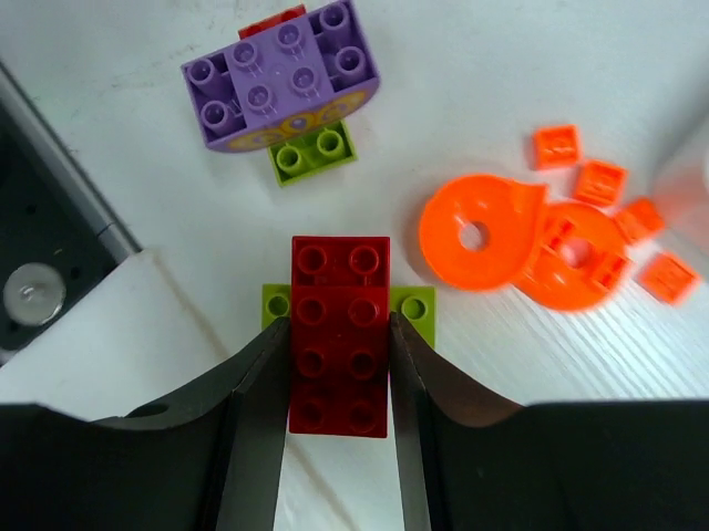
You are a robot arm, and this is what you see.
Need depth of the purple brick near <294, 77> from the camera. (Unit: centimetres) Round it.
14 centimetres
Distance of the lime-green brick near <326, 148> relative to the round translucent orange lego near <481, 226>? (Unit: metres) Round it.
0.07 metres
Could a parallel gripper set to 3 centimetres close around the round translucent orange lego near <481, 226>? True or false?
false
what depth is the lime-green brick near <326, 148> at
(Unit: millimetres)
164 millimetres
